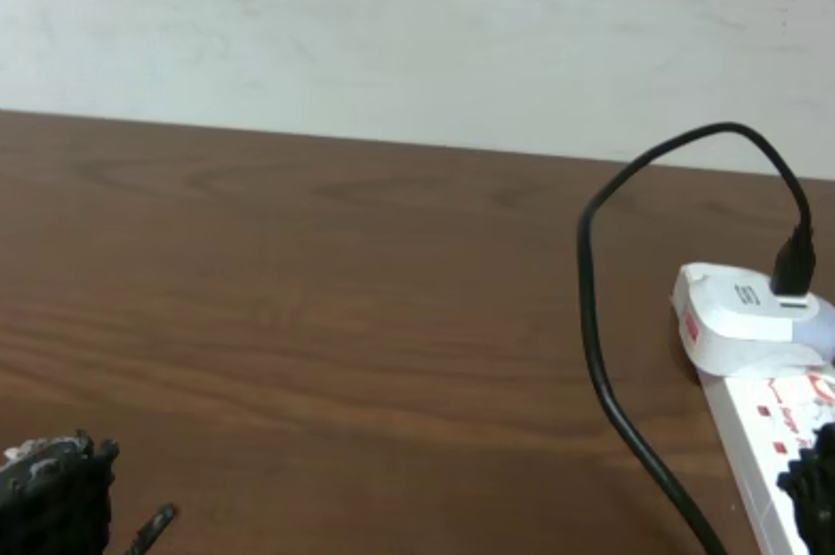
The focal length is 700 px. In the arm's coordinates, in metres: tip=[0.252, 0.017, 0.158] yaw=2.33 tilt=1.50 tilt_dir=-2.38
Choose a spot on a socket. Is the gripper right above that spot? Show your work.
Socket: at (759, 389)
Spot straight below the gripper: below the image
Error right in the image ≈ 0.152 m
Error up in the image ≈ 0.186 m
Image right, in the arm's axes = (cos(yaw), sin(yaw)) = (cos(2.33), sin(2.33)) = (-0.688, 0.725)
Image up, in the arm's axes = (-sin(yaw), cos(yaw)) = (-0.725, -0.688)
Move = error right × image right + error up × image up = 0.152 × (-0.688, 0.725) + 0.186 × (-0.725, -0.688) = (-0.239, -0.018) m
Target = tip + move = (0.252, 0.017) + (-0.239, -0.018) = (0.013, -0.001) m
Distance to move = √((-0.239)² + (-0.018)²) = 0.240 m
Lined up (within 0.02 m)? 0.240 ≥ 0.02, so no
